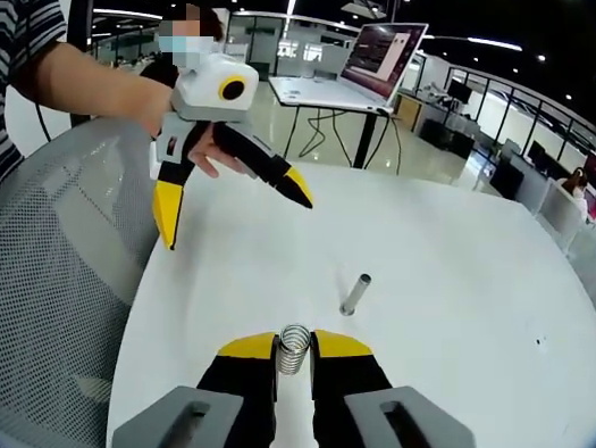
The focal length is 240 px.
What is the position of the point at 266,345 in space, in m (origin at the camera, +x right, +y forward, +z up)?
(-0.013, 0.096, -0.053)

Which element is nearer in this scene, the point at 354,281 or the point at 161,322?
the point at 161,322

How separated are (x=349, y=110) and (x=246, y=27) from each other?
5.34 metres

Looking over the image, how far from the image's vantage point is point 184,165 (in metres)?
0.18

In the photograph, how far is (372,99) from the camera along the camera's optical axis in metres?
0.52

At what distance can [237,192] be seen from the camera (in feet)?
1.29

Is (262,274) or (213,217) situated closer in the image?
(262,274)

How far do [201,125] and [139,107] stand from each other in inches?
3.31

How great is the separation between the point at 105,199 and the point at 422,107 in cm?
531.0

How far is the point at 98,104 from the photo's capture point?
0.17 meters

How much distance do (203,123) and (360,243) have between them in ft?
0.85

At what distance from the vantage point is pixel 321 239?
1.103ft

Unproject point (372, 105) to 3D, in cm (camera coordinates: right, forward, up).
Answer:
(17.0, 47.5, 26.5)

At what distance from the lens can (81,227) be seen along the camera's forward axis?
0.18m

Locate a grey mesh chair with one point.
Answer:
(28, 303)

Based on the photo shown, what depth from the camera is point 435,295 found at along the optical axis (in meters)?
0.28

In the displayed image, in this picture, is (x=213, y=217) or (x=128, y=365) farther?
(x=213, y=217)

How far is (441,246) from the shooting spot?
36.9cm
